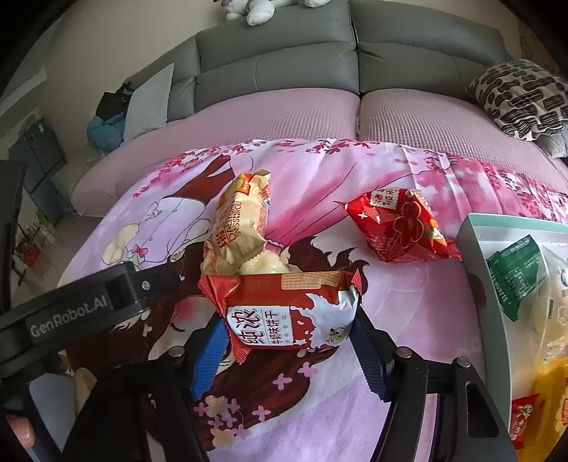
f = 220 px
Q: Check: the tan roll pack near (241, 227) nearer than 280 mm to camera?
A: Yes.
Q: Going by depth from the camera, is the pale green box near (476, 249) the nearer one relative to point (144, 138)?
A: Yes.
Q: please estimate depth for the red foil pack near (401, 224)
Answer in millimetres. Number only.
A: 123
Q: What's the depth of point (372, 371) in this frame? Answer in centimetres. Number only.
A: 7.4
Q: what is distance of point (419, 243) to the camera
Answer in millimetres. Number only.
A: 109
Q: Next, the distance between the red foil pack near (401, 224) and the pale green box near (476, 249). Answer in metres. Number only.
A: 0.063
